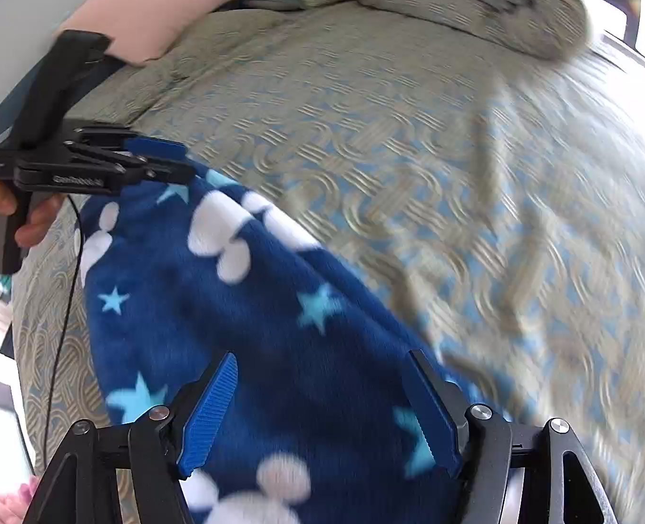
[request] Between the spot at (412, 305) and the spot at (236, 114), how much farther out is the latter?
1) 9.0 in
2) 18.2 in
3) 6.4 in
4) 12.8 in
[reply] 3
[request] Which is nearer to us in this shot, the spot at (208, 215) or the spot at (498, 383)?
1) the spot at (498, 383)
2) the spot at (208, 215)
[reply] 1
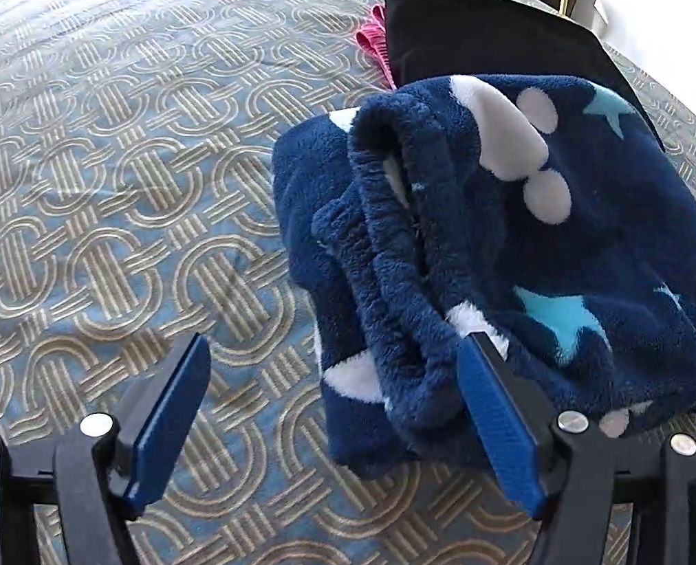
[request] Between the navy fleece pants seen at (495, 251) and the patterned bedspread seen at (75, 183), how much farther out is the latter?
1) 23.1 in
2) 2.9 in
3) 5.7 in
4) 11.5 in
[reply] 2
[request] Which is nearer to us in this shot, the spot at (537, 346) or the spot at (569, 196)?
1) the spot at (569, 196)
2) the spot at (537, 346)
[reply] 2
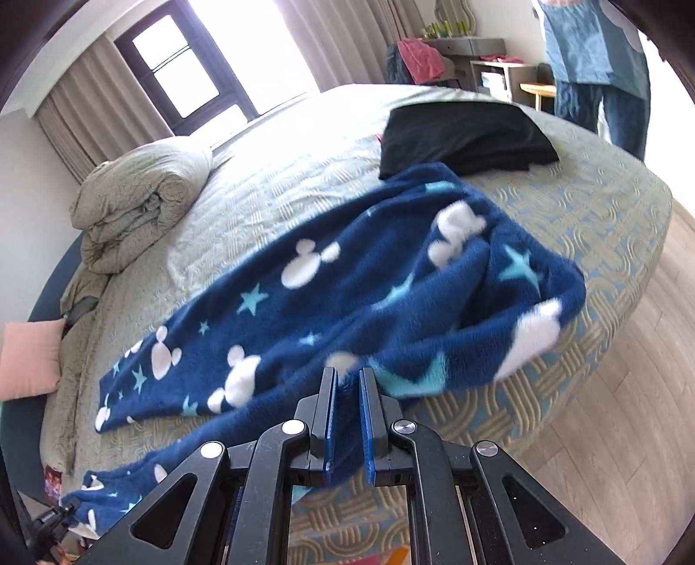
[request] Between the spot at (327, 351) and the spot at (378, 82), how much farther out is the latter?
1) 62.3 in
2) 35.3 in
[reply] 1
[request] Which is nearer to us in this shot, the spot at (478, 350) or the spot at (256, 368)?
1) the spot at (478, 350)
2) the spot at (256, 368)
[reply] 1
